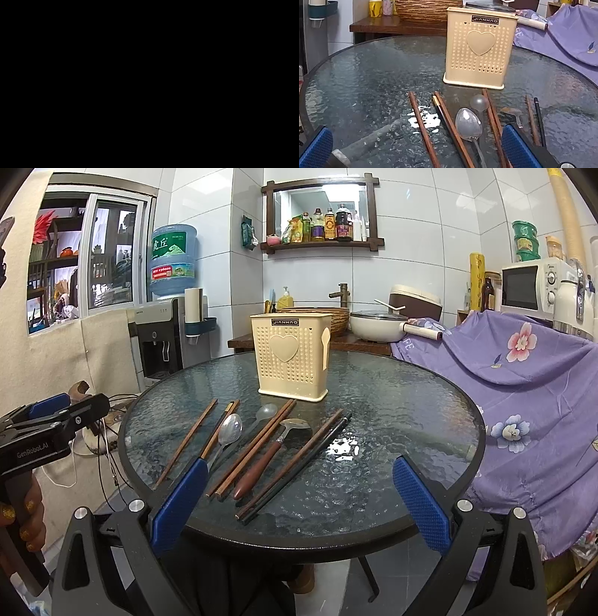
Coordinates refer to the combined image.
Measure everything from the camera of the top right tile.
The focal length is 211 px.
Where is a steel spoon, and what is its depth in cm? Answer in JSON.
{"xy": [470, 131], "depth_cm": 28.2}
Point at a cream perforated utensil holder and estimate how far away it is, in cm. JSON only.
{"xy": [479, 53], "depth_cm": 41.2}
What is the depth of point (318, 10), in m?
0.878
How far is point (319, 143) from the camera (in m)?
0.092
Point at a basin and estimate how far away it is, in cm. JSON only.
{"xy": [429, 3], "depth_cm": 101.2}
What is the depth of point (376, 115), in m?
0.331
